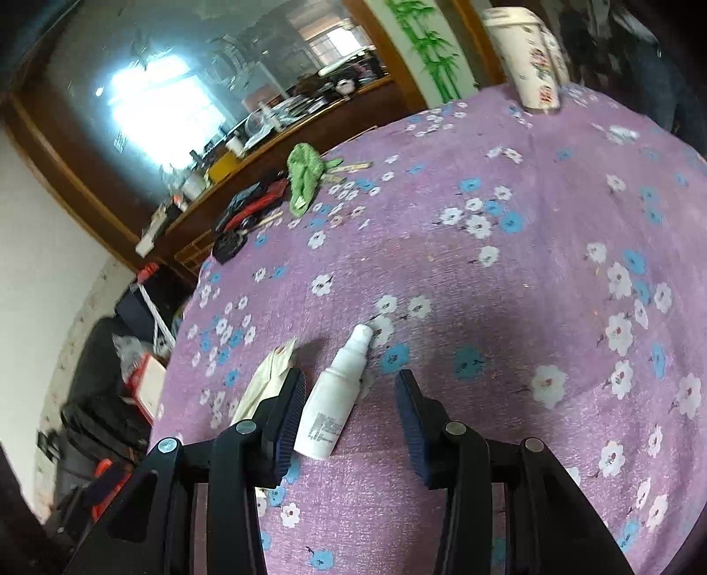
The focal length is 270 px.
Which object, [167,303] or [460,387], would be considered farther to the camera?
[167,303]

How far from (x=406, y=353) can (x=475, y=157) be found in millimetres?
264

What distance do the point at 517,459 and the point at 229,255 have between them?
0.50m

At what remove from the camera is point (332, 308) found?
25.4 cm

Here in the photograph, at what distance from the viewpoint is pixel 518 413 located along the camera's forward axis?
0.410 feet

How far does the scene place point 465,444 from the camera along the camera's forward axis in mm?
67

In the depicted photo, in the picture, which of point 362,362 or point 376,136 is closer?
point 362,362

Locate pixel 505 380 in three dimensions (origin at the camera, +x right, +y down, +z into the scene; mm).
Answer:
(96, 46, 141)

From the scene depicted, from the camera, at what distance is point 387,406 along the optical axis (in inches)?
6.84

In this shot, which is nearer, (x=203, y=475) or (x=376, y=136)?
(x=203, y=475)

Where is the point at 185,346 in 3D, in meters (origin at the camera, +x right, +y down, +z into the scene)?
(-0.258, 0.066, 0.372)

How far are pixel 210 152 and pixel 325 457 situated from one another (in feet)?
3.10

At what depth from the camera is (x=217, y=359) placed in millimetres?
309

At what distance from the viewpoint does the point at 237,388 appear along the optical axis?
0.26 m

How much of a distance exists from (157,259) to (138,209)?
0.903 feet

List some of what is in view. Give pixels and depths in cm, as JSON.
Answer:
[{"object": "crumpled wrapper", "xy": [265, 385], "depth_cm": 18.9}, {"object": "white bottle", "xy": [332, 405], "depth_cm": 17.0}]

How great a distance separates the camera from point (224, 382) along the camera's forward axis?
0.28 metres

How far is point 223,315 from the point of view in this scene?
1.182 feet
